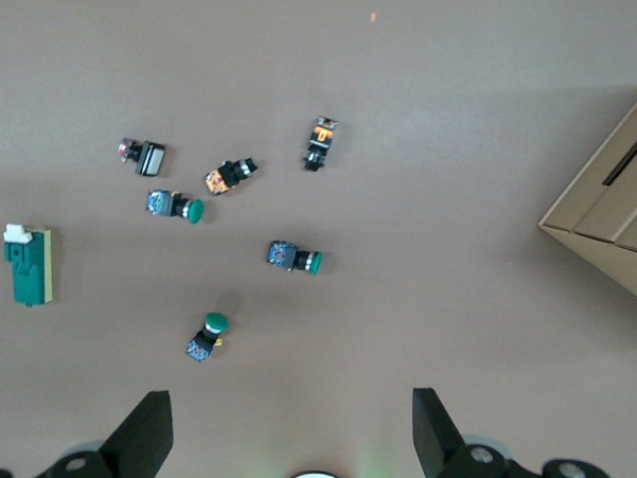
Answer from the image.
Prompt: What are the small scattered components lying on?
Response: A plain grey surface

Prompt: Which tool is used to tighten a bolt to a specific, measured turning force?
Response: A torque wrench

Prompt: Tell me if the point at (28,266) is nearer to the camera than 130cm.
Response: Yes

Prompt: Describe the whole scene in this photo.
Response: Several small electrical components, some with round green caps, lie scattered on a plain grey surface. A green block-shaped part with a white piece sits at the left edge, and part of a beige box-like object shows at the right. Two dark gripper fingers reach in from the bottom.

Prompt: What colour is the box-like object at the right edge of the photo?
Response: It is beige with a dark slot or strip.

Prompt: Quick one: depth of the point at (124,304)? Round it.
Response: 68cm

Prompt: For this photo, is the point at (446,454) or the point at (64,228) closer to the camera?
Response: The point at (446,454)

